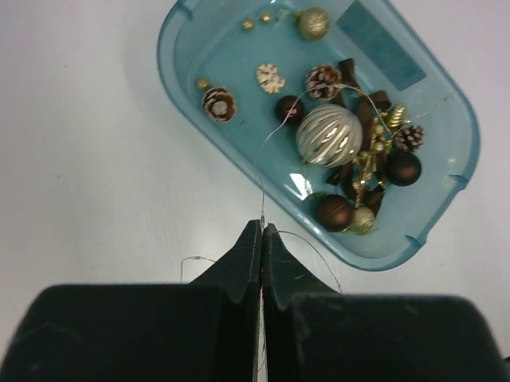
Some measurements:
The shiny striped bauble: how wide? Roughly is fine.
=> Roughly 7 centimeters.
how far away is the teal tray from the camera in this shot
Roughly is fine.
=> Roughly 35 centimeters.
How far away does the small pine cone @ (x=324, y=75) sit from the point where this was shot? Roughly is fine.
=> Roughly 37 centimeters.
